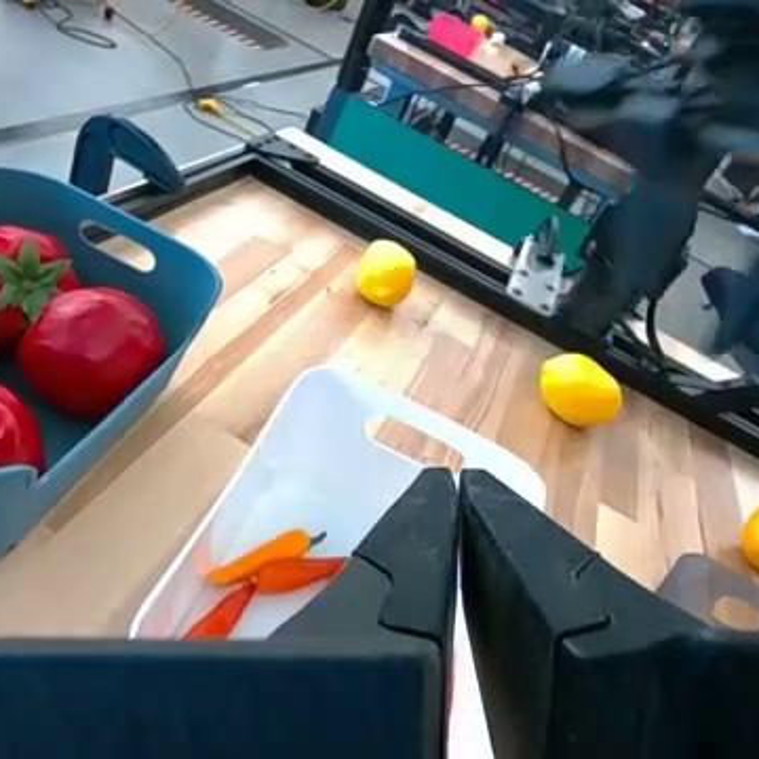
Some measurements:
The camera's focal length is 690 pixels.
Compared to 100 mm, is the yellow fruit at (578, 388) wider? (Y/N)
N
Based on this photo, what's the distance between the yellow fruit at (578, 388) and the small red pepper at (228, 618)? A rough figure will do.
approximately 35 cm
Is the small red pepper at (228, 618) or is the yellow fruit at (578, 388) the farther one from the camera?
the yellow fruit
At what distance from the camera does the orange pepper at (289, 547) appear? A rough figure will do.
approximately 34 cm
